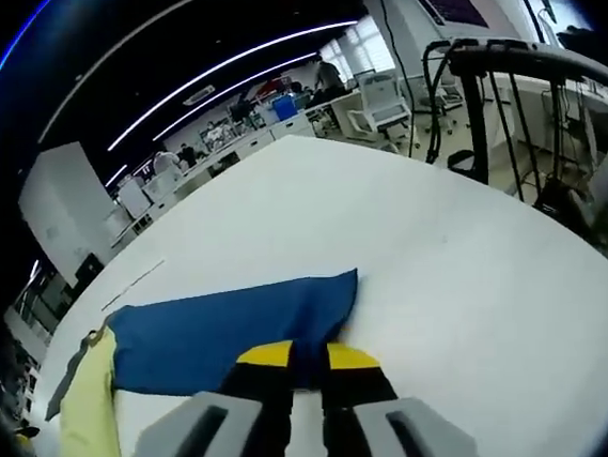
The blue sleeve near column 229, row 332 appears at a camera distance of 0.174 meters.
distance from the surface at column 267, row 219 to the blue sleeve near column 229, row 332 is roughly 0.188 meters
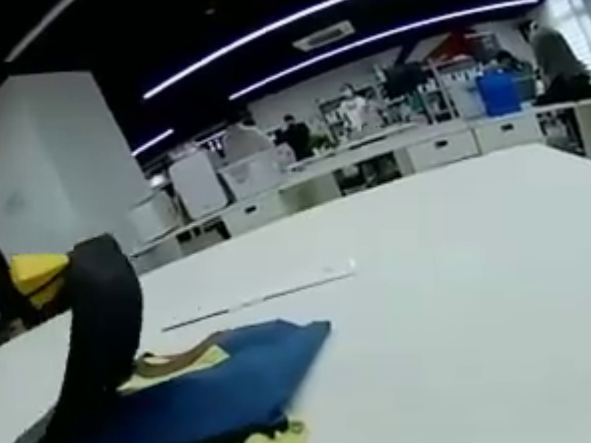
The white table near column 564, row 378 appears at a camera distance of 0.189 meters.
distance from the white table near column 564, row 378 to the thin white strip near column 264, row 292 is roughly 0.423 meters
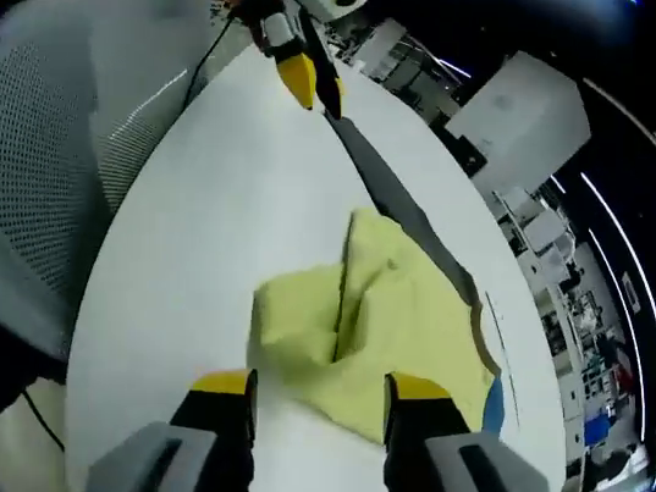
The surface at column 417, row 173 appears at a camera distance of 0.574 meters.
distance from the surface at column 166, row 193 to the grey sleeve near column 389, row 202 is roughly 0.301 meters
